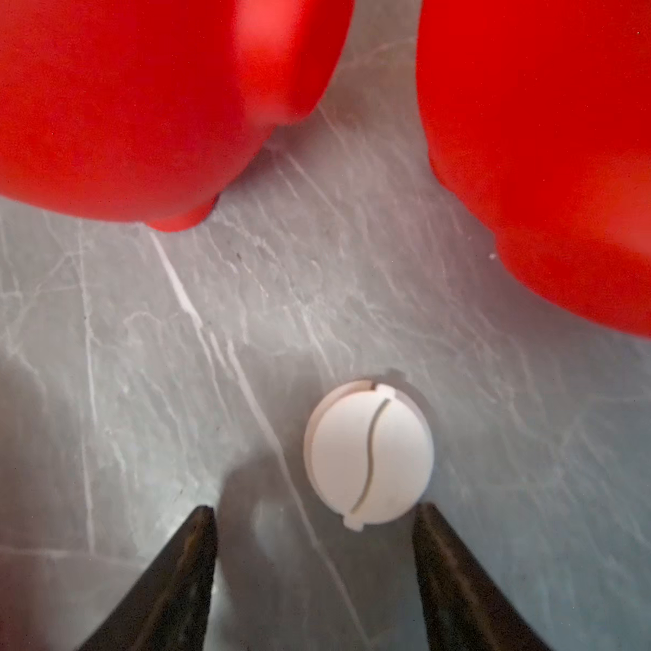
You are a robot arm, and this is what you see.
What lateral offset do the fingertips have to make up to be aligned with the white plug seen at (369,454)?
14 millimeters to the right

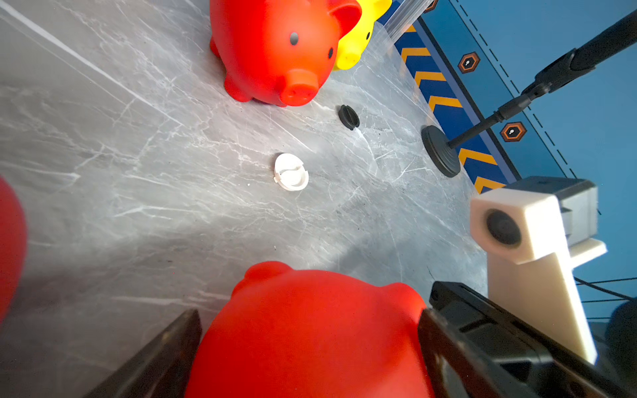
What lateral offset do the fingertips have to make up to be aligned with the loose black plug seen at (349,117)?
53 millimeters to the right

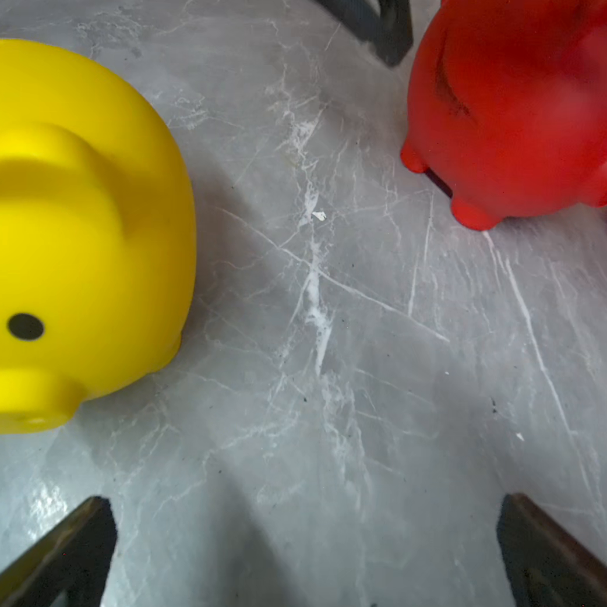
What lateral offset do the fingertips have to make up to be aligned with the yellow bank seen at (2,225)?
70 millimeters to the left

